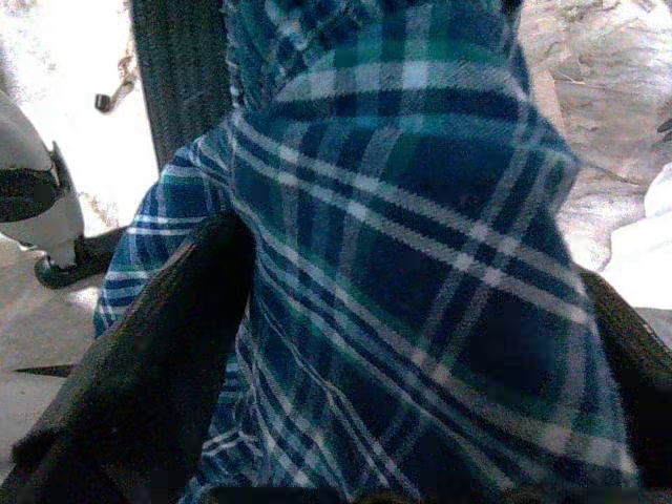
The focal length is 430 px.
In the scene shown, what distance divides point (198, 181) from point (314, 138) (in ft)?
0.17

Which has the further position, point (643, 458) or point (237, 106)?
point (237, 106)

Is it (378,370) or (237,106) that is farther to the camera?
(237,106)

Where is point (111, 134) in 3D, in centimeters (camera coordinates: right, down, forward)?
(-42.7, -21.3, 81.1)

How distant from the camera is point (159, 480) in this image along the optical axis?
6.3cm

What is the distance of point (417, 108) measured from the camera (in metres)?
0.06

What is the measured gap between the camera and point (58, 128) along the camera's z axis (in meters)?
0.80

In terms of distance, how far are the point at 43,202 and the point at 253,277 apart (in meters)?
0.44

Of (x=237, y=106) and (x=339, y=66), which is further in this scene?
(x=237, y=106)

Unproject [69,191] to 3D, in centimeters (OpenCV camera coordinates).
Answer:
(-29.3, -6.1, 47.0)

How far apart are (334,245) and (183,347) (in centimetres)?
2.8

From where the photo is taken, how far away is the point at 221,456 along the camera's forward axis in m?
0.12

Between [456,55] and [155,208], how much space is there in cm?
8.4

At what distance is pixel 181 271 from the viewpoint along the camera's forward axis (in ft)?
0.24

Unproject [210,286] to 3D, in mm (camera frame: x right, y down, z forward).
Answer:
(-22, 7, 77)

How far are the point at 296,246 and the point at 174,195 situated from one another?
52 mm

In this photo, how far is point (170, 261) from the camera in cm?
7.8

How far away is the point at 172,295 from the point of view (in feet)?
0.23

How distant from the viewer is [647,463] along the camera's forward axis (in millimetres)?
62

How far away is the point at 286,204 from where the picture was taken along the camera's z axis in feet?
0.24
